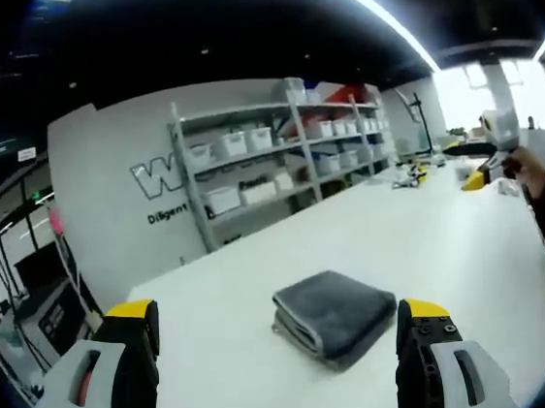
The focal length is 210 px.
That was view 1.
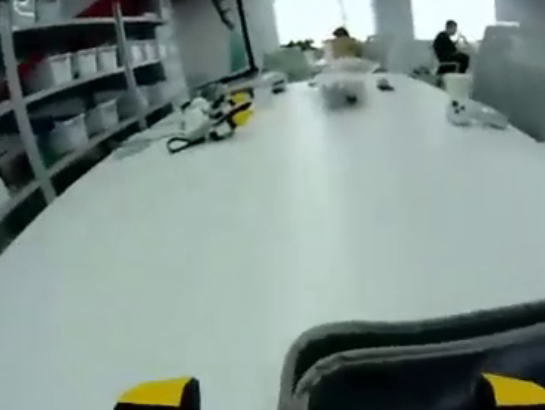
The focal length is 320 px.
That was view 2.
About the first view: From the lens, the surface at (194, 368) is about 0.28 m away.
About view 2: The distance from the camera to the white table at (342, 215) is 0.35 m.
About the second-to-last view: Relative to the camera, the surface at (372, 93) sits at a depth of 4.55 m.
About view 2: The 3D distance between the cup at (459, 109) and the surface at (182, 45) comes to 5.81 m.
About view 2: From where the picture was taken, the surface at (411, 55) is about 4.78 m away.
